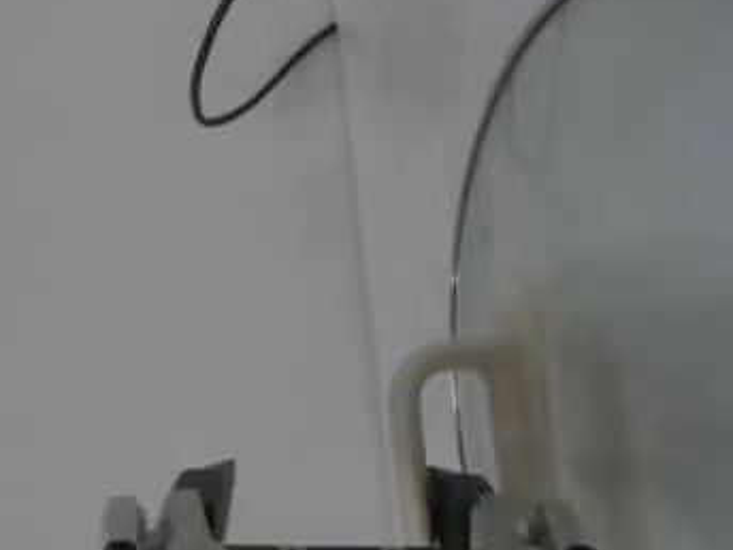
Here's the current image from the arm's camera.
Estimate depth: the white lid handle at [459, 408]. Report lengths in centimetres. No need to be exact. 35 centimetres
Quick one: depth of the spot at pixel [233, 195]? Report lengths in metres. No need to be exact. 0.57 metres
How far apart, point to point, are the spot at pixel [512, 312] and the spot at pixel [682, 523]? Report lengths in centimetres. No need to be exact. 11 centimetres
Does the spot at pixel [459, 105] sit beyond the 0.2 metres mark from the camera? yes
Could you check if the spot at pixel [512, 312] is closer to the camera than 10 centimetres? no
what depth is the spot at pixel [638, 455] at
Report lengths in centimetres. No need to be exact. 20 centimetres
